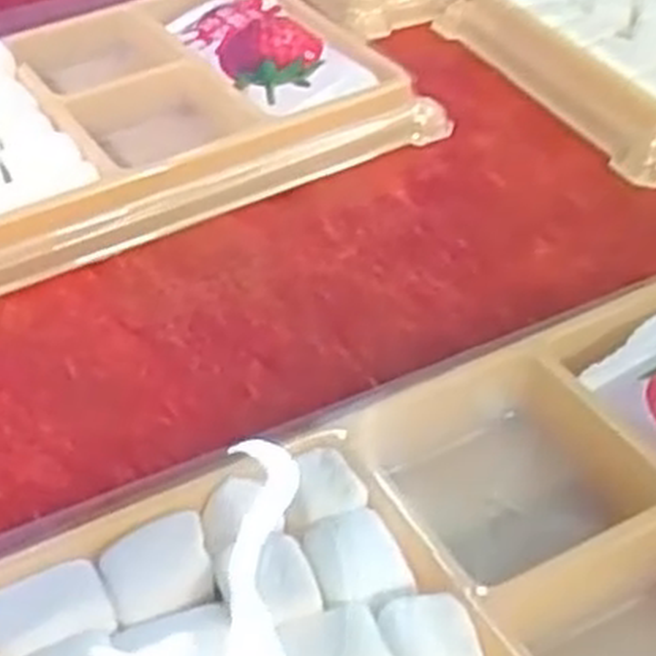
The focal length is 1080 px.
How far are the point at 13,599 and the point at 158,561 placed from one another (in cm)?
1.9

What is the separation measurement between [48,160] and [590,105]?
0.115m

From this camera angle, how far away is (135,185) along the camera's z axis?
20.1 cm

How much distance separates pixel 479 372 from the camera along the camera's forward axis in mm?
166

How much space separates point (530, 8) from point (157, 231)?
11.1 centimetres

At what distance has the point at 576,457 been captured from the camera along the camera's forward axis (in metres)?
0.161

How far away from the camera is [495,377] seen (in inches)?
6.56

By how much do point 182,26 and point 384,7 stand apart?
0.051 metres

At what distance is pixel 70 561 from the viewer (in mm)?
137

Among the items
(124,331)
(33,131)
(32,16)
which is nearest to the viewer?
(124,331)

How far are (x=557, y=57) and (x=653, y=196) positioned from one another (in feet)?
0.142

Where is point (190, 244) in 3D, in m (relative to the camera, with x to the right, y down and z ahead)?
(-0.027, -0.016, 0.207)

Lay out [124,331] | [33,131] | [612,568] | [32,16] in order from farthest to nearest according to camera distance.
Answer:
[32,16]
[33,131]
[124,331]
[612,568]

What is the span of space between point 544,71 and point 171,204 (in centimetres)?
9.4

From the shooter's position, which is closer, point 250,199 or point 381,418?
point 381,418

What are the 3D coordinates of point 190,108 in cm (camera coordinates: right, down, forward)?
(-3.0, -4.8, 23.2)

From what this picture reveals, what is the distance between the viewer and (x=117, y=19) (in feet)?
0.832

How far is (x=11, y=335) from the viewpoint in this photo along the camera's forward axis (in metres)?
0.188

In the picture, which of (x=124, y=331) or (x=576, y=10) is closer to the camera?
(x=124, y=331)

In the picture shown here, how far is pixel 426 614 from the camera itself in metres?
0.133

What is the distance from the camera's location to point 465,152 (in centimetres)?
22.9

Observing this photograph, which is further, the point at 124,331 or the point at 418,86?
the point at 418,86

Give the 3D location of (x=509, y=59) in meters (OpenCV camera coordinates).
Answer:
(0.042, -0.063, 0.253)
